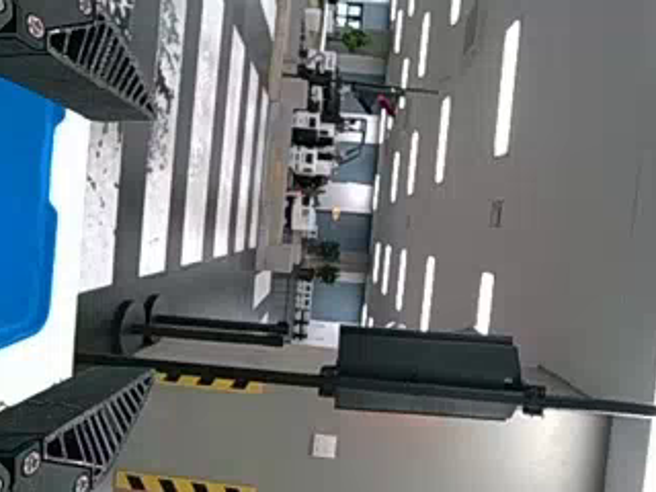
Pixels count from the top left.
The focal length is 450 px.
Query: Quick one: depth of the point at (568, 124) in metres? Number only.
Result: 3.21
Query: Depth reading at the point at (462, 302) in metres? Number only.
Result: 5.15
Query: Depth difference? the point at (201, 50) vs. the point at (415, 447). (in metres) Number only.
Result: 0.82
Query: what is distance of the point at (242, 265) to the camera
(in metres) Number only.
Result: 5.82
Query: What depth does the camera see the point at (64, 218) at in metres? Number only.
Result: 0.55
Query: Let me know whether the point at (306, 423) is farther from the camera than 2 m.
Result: Yes
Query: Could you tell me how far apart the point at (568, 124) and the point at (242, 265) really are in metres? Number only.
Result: 4.03
